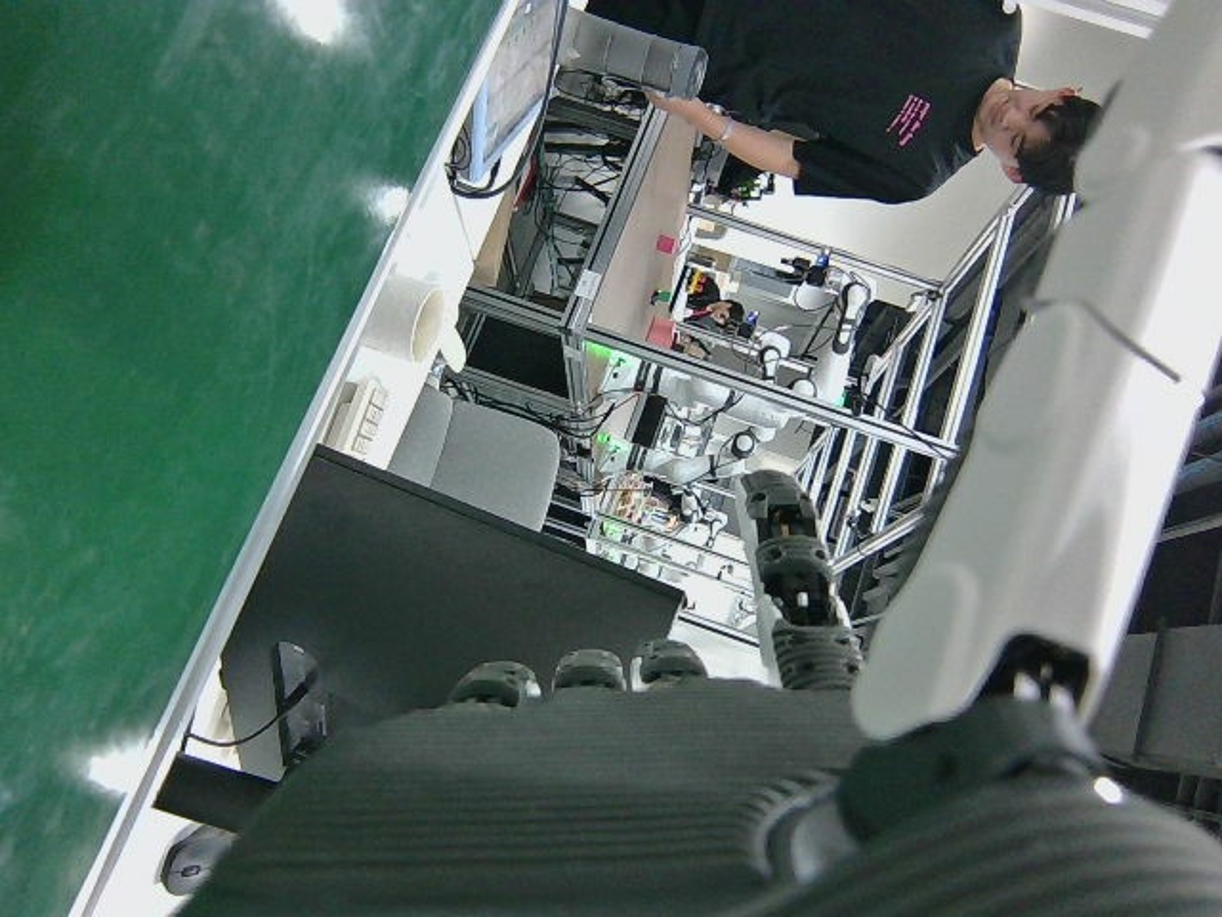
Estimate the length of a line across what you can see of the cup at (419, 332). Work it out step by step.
Physical size ~ 7.9 cm
Edges: (410, 360), (435, 286)
Apparent size = sqrt((435 - 410)**2 + (360 - 286)**2) = 78 px
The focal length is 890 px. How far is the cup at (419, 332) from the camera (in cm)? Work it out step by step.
Depth = focal length * physical size / apparent size = 890 * 7.9 / 78 = 90.1 cm
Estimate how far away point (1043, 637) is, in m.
0.07
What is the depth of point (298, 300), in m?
0.23
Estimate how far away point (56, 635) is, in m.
0.18
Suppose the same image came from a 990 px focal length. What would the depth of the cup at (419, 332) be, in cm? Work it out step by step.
Depth = focal length * physical size / apparent size = 990 * 7.9 / 78 = 100.3 cm
